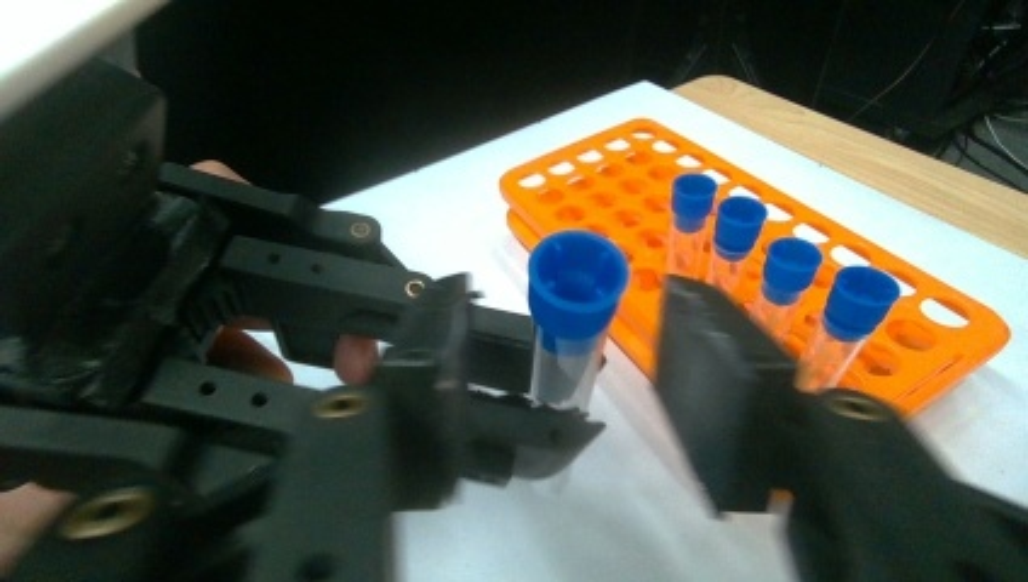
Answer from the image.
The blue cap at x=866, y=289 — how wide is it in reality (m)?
0.015 m
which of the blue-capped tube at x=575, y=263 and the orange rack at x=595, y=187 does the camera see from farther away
the orange rack
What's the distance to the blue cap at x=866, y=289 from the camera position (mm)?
149 mm
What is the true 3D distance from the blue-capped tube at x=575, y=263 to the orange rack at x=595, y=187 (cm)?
24.3 cm
